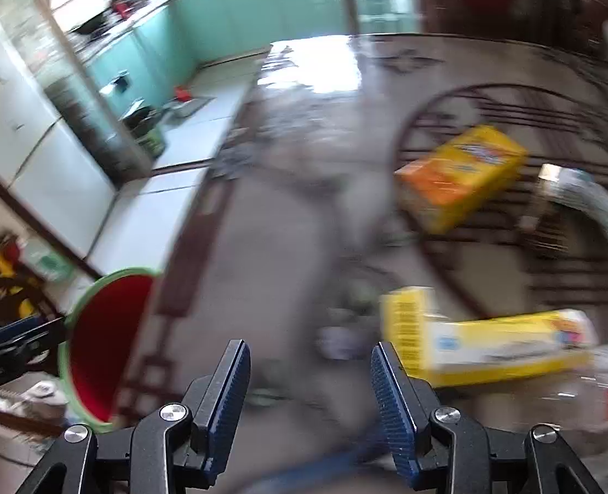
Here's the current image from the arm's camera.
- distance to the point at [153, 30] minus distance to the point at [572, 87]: 150cm.
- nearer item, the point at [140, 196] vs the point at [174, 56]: The point at [140, 196].
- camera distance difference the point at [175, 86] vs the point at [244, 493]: 187cm.
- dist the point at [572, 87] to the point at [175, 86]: 233cm.
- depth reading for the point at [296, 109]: 45cm.
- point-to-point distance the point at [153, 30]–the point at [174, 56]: 32cm.
